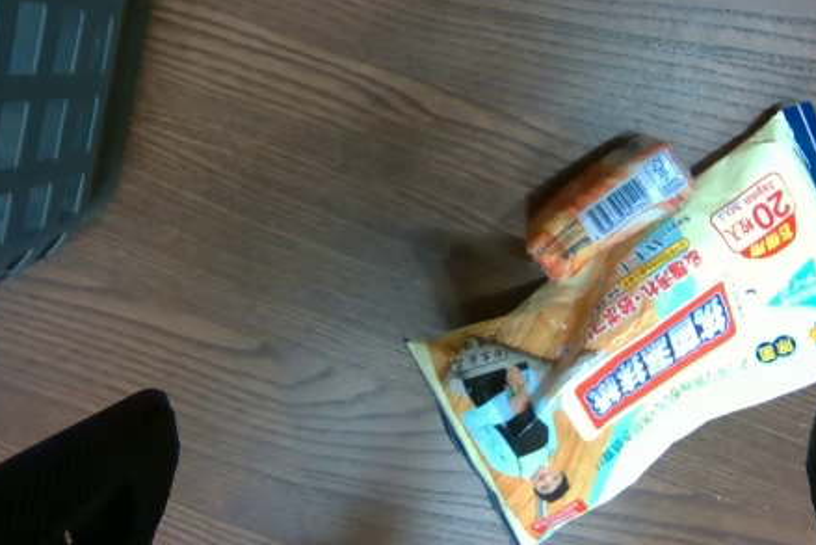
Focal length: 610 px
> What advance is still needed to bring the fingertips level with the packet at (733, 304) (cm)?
About 16.4 centimeters
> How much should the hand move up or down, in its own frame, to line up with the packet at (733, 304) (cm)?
Down: 9.1 centimeters
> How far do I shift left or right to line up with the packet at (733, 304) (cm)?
Right: 11.8 centimeters
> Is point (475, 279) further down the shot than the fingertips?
No
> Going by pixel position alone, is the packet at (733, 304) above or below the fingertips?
Above
